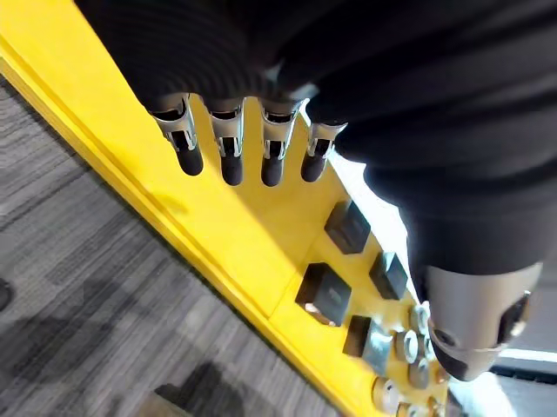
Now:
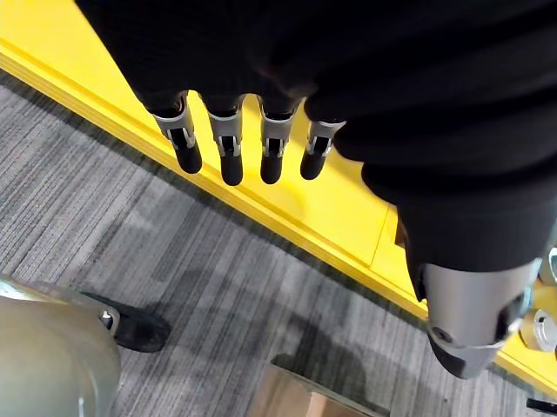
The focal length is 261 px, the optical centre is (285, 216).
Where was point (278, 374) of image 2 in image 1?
[158, 405]
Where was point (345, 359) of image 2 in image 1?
[228, 396]
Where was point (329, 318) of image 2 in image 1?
[225, 354]
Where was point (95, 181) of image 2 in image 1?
[14, 159]
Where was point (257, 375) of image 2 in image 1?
[133, 404]
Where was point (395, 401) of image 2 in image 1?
out of view
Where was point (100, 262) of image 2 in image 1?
out of view
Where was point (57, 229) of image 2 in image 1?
out of view
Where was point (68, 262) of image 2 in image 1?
out of view
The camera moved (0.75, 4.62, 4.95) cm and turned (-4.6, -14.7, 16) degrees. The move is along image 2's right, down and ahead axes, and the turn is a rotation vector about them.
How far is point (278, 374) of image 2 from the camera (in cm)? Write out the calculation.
Same point in image 1: (158, 405)
Lens distortion: small
Without the rotation = (158, 405) rotated by (4.6, 14.7, -16) degrees = (283, 381)
Disparity in y = 381 - 374 = 7 px, too small to triangulate
Estimated depth ~ 55.7 cm
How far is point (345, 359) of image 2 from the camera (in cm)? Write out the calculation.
Same point in image 1: (228, 396)
Lens distortion: small
Without the rotation = (228, 396) rotated by (4.6, 14.7, -16) degrees = (342, 366)
Disparity in y = 366 - 359 = 7 px, too small to triangulate
Estimated depth ~ 62.3 cm
